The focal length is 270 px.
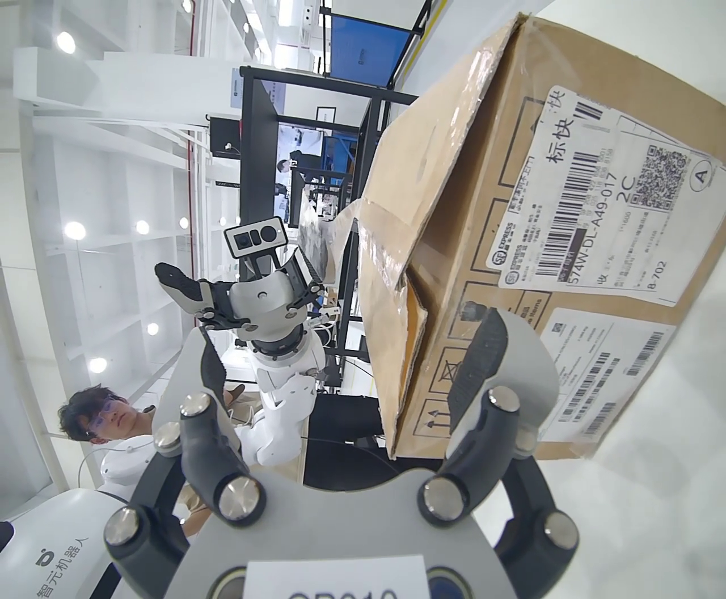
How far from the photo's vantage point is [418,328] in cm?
14.7

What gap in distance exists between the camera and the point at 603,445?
0.607ft

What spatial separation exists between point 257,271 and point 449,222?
218 millimetres

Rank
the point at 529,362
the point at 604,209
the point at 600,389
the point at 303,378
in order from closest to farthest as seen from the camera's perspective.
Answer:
the point at 529,362 → the point at 604,209 → the point at 600,389 → the point at 303,378

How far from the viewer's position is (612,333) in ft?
0.486

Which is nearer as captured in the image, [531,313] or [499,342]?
[499,342]

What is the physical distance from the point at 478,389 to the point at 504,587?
42 mm

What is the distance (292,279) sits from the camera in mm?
259

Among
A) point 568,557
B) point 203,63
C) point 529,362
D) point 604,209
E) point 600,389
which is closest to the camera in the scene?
point 568,557

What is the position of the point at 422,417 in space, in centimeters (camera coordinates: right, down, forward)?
(4.3, 7.7, 17.2)

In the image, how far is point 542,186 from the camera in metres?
0.115

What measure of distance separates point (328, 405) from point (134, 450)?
54.2 cm

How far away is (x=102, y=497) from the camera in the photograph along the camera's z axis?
14.65 inches

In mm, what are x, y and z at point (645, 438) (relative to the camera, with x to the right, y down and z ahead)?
(187, 90, 159)

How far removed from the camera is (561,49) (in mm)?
94

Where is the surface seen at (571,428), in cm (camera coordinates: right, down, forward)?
(15.0, 9.1, 18.0)

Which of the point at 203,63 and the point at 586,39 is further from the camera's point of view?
the point at 203,63

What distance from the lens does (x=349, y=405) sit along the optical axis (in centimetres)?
90.8

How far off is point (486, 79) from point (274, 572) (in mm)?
156

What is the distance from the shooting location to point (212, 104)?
325.0 cm

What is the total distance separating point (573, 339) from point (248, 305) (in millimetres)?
245

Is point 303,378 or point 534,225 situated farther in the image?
point 303,378

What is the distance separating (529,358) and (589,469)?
20.4cm
